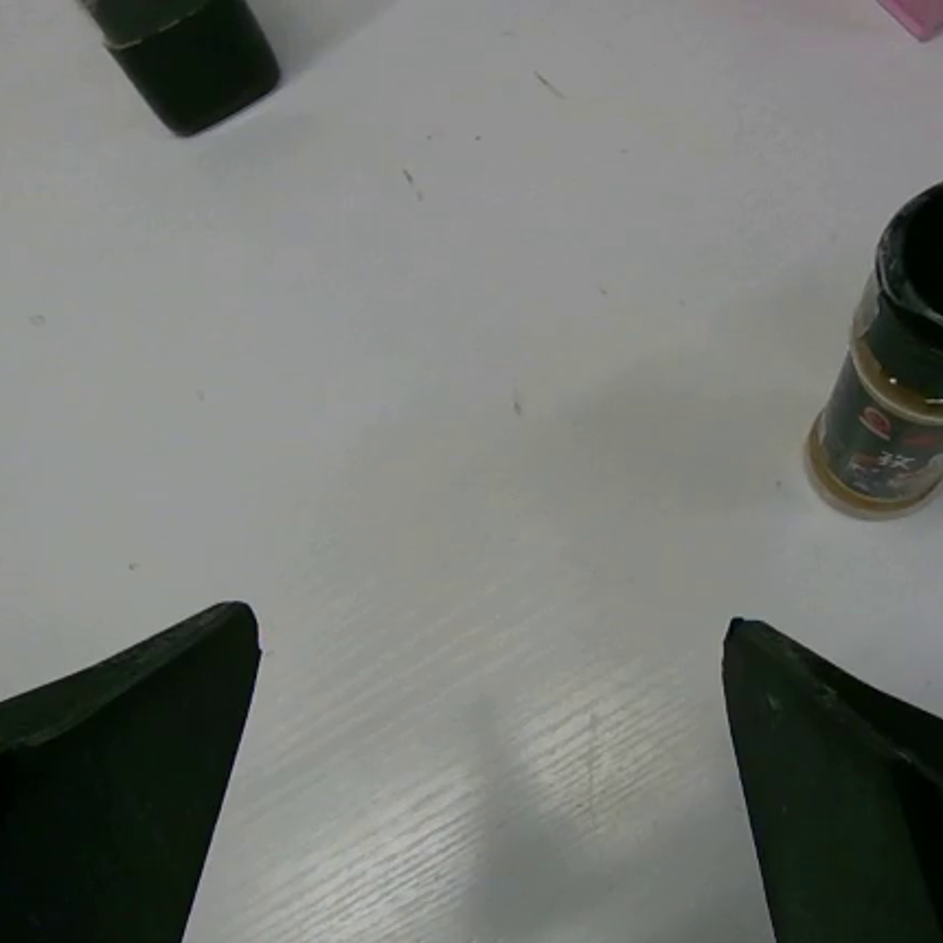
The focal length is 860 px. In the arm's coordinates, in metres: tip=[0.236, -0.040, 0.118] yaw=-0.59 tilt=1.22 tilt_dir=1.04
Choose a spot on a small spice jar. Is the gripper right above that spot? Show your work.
Small spice jar: at (937, 351)
Where the gripper would land: (561, 714)
Gap right in the image: about 0.086 m
Gap up in the image: about 0.056 m
Image right, in the arm's axes = (cos(yaw), sin(yaw)) = (cos(-0.59), sin(-0.59)) = (0.831, -0.556)
Image up, in the arm's axes = (-sin(yaw), cos(yaw)) = (0.556, 0.831)
Move = gap right * image right + gap up * image up = 0.086 * (0.831, -0.556) + 0.056 * (0.556, 0.831) = (0.103, -0.001) m
New position = tip + move = (0.236, -0.040) + (0.103, -0.001) = (0.339, -0.041) m
Length of the move = sqrt(0.103^2 + (-0.001)^2) = 0.103 m
Lined up (within 0.02 m)? 0.103 >= 0.02, so no
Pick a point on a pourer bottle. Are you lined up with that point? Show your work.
Pourer bottle: at (180, 53)
Where the gripper would land: (561, 714)
Gap right in the image: about -0.135 m
Gap up in the image: about 0.237 m
Image right, in the arm's axes = (cos(yaw), sin(yaw)) = (cos(-0.59), sin(-0.59)) = (0.831, -0.556)
Image up, in the arm's axes = (-sin(yaw), cos(yaw)) = (0.556, 0.831)
Move = gap right * image right + gap up * image up = -0.135 * (0.831, -0.556) + 0.237 * (0.556, 0.831) = (0.020, 0.272) m
New position = tip + move = (0.236, -0.040) + (0.020, 0.272) = (0.256, 0.232) m
Length of the move = sqrt(0.020^2 + 0.272^2) = 0.273 m
Lined up (within 0.02 m)? 0.273 >= 0.02, so no
